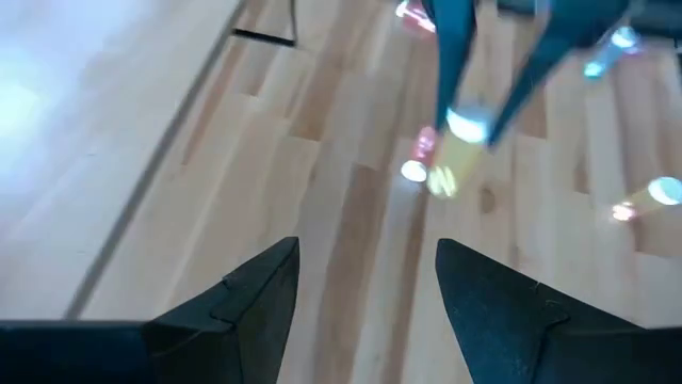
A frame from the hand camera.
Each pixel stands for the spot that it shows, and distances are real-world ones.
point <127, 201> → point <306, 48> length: 0.333 m
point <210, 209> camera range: 0.356 m
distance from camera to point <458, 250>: 0.095 m
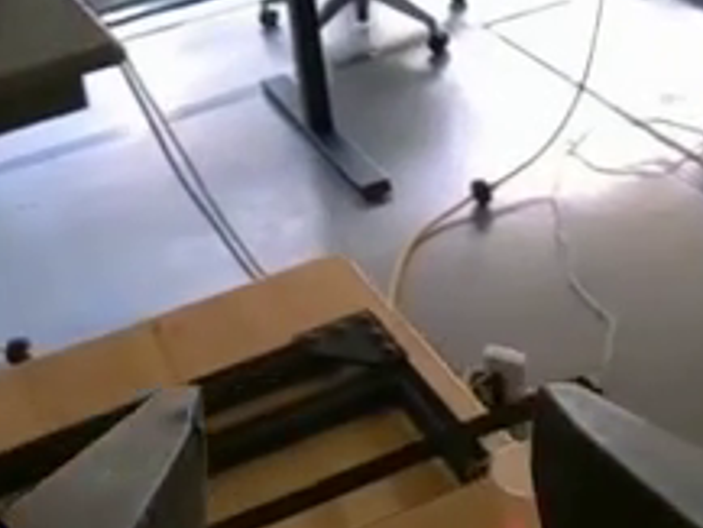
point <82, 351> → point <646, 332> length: 1.493 m
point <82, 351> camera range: 0.792 m
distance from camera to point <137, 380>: 0.753 m
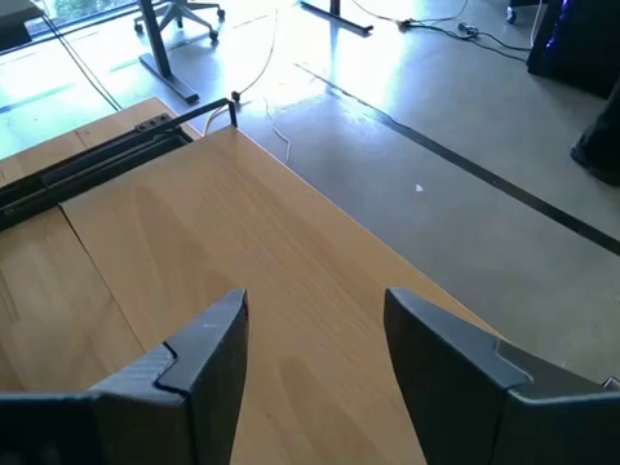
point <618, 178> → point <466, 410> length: 2.212 m
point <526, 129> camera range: 2.128 m
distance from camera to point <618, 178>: 1.855 m
